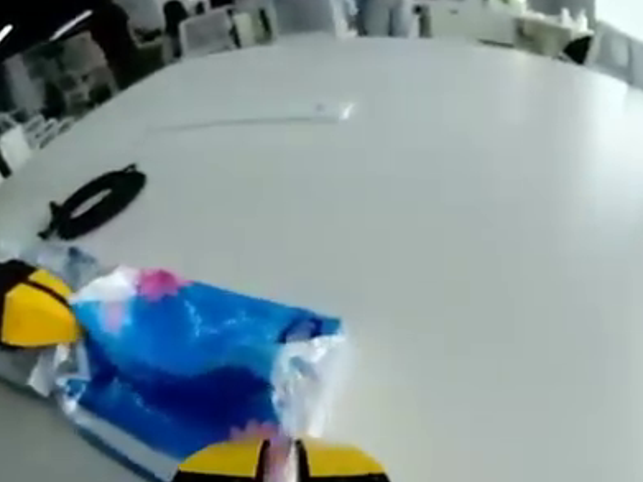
(1) Which has the larger depth value, the surface at <494, 153> or the surface at <301, 293>?
Solution: The surface at <494, 153>, it's more distant.
(2) Ranking the surface at <25, 76> and the surface at <193, 339> by distance from the camera, which comes out farther?
Solution: The surface at <25, 76>, I'd say.
(3) Looking at this photo, what's the depth of the surface at <221, 38> (cm)? Roughly is fine.
Solution: 259 centimeters.
(4) Which one is closer up, the surface at <148, 155> or the surface at <303, 71>?
Solution: I'd say the surface at <148, 155>.
